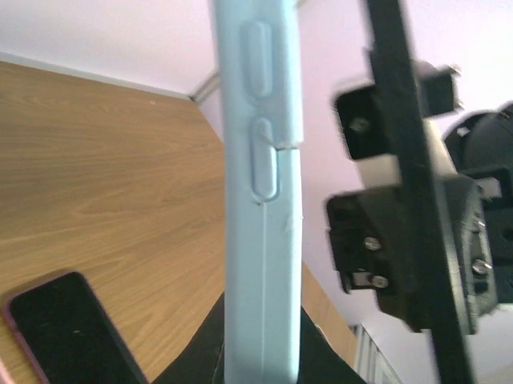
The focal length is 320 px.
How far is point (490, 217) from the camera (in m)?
0.168
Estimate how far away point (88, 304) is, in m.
0.294
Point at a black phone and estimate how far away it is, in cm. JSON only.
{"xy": [61, 326], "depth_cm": 26.6}
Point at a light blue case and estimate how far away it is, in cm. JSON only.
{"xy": [257, 30], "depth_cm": 6.1}
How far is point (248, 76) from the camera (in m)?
0.062
